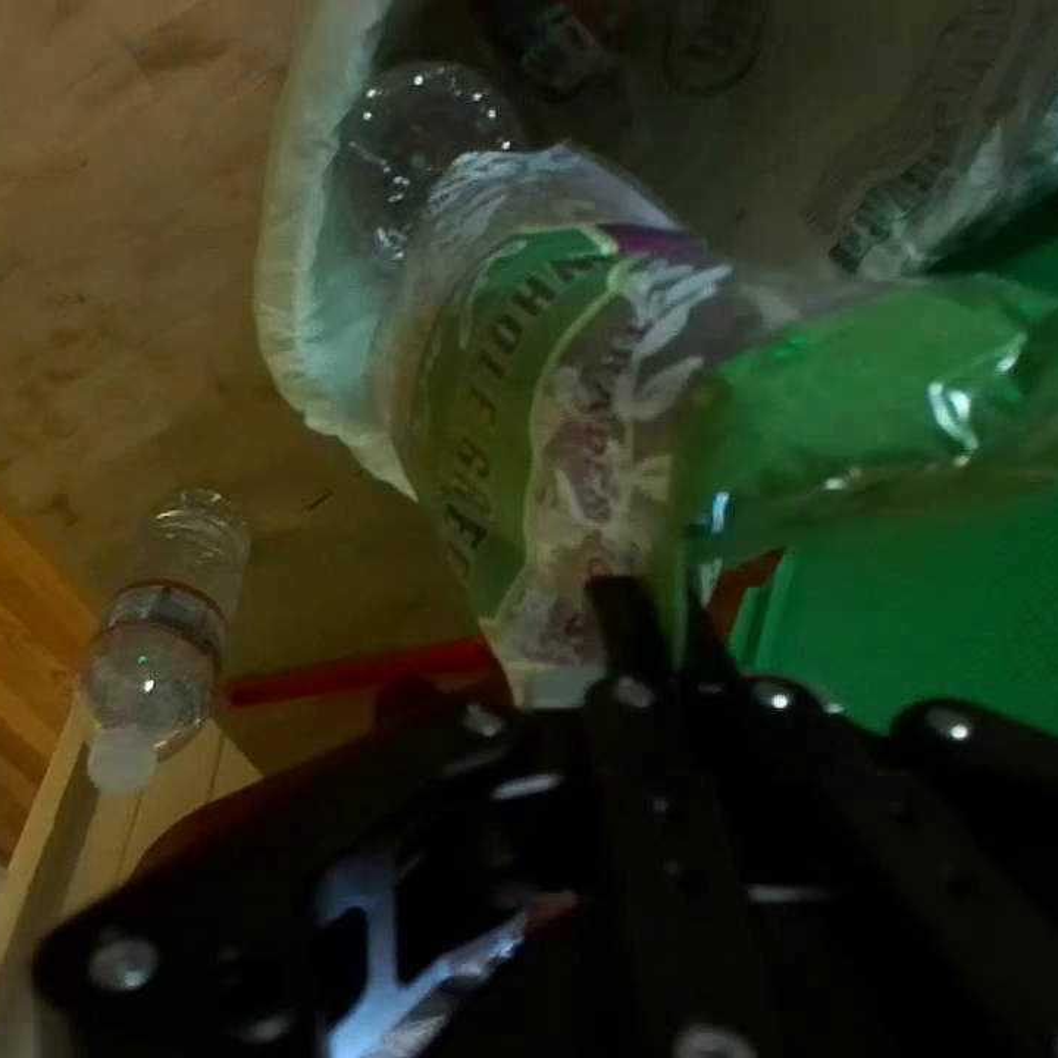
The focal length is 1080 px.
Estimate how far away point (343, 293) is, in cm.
35.6
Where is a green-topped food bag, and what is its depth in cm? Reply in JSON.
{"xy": [883, 420], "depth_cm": 14.5}
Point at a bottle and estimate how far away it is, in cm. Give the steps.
Location: (146, 681)
Endpoints: (101, 628), (220, 657)
Apparent size = √((220 - 101)² + (657 - 628)²) = 122 px
Real size ≈ 5.6 cm
Distance = focal length · real size / apparent size = 1080 · 5.6 / 122 = 49.6 cm
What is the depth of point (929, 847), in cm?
9.3
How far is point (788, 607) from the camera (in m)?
0.35
